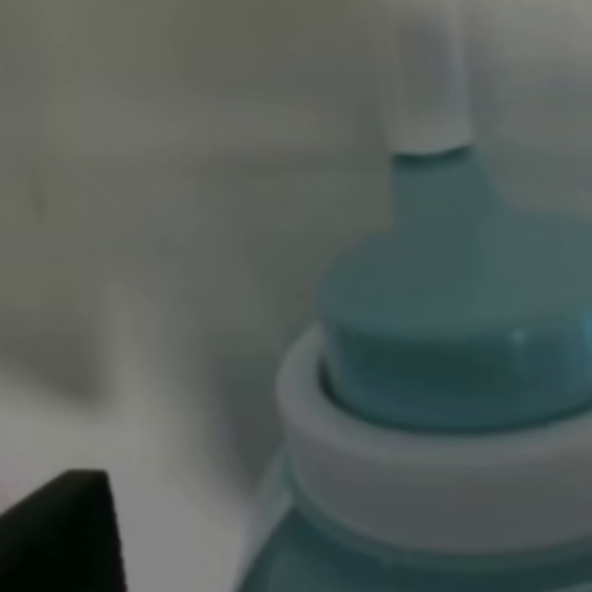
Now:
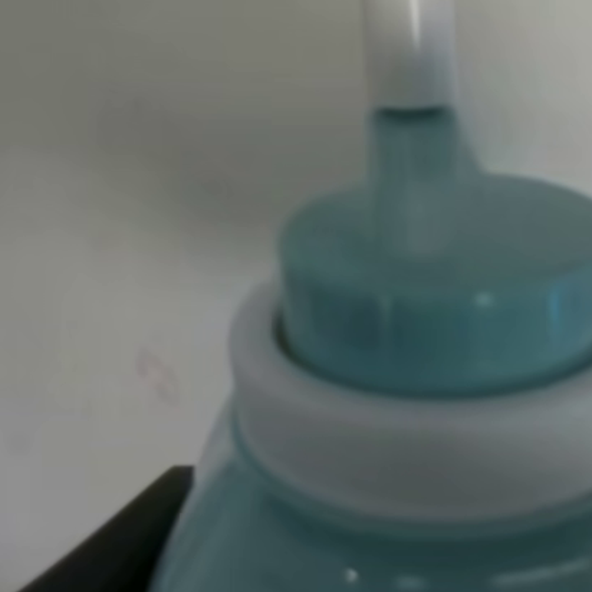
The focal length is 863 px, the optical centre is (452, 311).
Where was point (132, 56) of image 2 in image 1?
out of view
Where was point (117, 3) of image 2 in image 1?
out of view
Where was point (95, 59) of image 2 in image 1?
out of view
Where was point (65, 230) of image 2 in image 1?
out of view
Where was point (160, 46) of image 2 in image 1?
out of view
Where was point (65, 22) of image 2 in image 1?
out of view
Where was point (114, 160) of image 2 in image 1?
out of view
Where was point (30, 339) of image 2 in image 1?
out of view
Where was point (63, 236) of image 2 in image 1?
out of view
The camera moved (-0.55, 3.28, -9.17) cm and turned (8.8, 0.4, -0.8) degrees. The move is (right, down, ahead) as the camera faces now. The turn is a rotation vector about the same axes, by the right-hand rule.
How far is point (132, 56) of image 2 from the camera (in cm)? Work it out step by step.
Same point in image 1: out of view, so can't triangulate
Depth by eye ≈ 21.3 cm
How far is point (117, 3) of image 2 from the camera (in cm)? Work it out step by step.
Same point in image 1: out of view, so can't triangulate
Depth by eye ≈ 20.9 cm
